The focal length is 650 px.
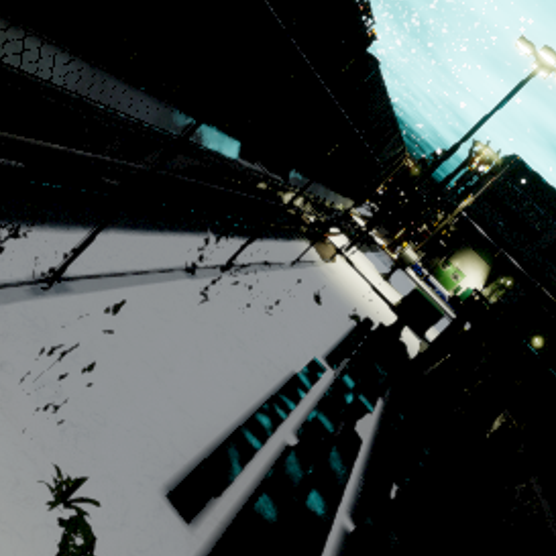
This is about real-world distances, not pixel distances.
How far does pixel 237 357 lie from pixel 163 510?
11.9 feet

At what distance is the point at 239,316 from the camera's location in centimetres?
976

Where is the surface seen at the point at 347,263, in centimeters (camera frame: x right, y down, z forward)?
(243, -63, 2476)

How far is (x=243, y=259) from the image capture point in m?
12.3

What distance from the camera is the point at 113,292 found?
6.88 meters

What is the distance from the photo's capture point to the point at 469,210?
72.3 metres

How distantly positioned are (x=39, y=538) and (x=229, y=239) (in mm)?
8784

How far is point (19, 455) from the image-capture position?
4.07 meters

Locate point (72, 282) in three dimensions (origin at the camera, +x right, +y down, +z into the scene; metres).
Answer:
(-2.01, 0.03, 6.14)

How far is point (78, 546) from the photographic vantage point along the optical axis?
3.76 metres

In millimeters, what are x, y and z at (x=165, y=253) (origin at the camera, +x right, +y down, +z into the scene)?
(-1570, -354, 8842)

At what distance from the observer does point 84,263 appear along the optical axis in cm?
657

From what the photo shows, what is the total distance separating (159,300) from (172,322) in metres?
0.37

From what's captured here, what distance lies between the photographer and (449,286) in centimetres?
7314

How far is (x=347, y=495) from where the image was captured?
7975 mm
